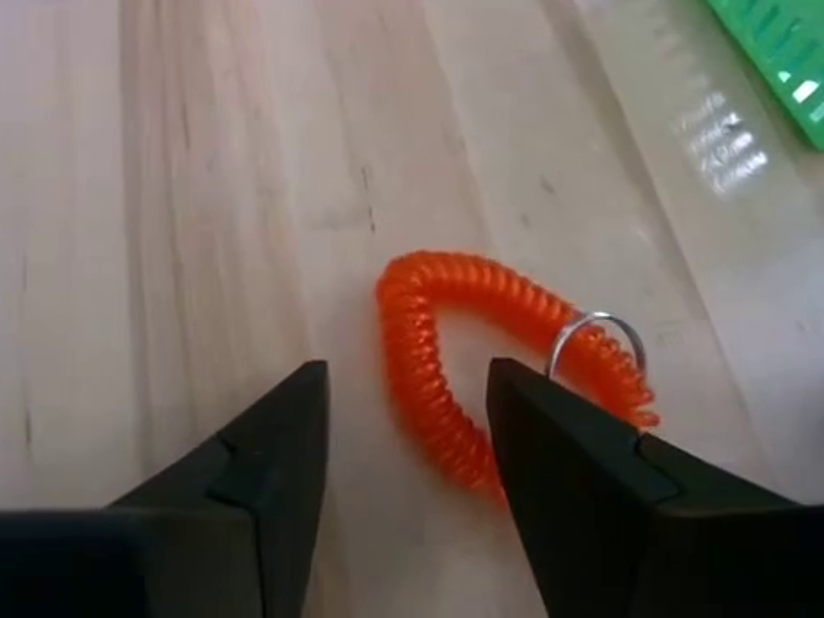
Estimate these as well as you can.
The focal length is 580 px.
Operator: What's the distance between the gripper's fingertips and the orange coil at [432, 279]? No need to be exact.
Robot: Looks like 2 centimetres.
